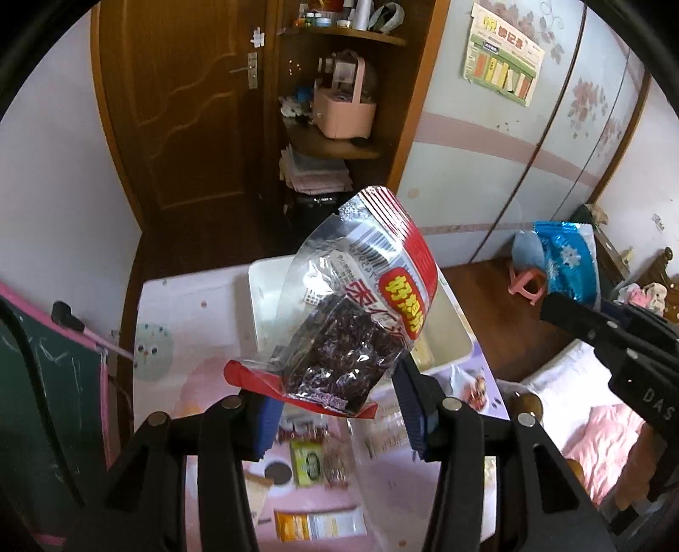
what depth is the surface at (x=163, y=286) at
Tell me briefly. Around 0.458 m.
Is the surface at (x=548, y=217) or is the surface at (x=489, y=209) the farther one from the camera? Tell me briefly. The surface at (x=548, y=217) is the more distant one.
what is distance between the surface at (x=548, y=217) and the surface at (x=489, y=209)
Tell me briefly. Roughly 0.780 m in a straight line.
